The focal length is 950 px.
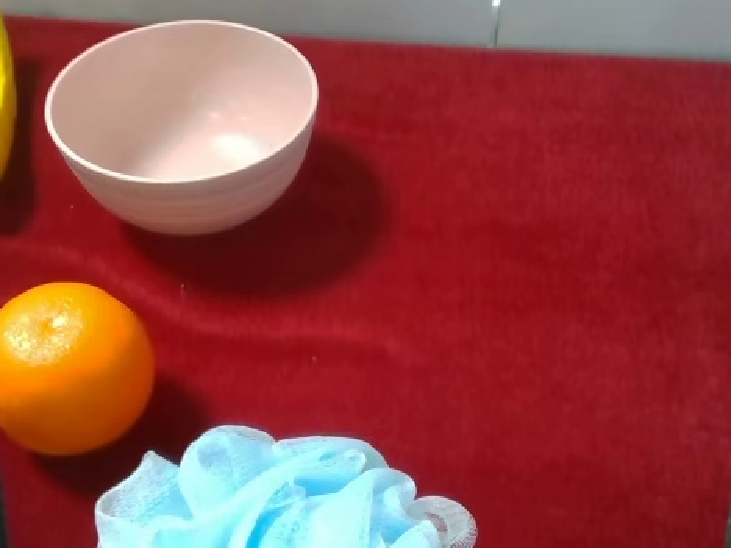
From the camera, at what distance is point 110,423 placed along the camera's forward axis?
1.374 ft

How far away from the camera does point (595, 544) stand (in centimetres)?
41.6

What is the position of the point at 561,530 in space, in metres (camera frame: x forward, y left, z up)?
(0.420, -0.085, -0.111)

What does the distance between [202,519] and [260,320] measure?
20.8cm

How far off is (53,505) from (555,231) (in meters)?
0.306

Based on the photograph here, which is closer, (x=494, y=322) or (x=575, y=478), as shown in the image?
(x=575, y=478)

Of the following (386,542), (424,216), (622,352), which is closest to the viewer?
(386,542)

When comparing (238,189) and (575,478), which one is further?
(238,189)

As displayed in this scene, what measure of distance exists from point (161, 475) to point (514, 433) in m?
0.192

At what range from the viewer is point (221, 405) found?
465 millimetres

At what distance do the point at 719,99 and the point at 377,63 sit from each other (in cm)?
22.8

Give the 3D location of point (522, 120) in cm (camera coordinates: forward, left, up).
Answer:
(62.2, -10.2, 9.9)

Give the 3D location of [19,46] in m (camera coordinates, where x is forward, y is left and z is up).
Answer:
(0.683, 0.249, 0.165)

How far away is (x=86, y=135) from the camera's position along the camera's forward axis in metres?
0.547

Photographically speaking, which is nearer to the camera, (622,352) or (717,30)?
(622,352)

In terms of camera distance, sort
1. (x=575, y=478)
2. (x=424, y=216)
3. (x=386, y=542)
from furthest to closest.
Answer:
1. (x=424, y=216)
2. (x=575, y=478)
3. (x=386, y=542)

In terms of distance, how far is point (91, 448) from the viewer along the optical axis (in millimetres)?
426

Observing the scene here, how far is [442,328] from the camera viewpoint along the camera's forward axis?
49.9 centimetres

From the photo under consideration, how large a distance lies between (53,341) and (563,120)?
1.193ft

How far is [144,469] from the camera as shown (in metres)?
0.324

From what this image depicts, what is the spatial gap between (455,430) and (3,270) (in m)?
0.265

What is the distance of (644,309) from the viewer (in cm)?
50.9

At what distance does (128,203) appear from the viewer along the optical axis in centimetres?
49.3
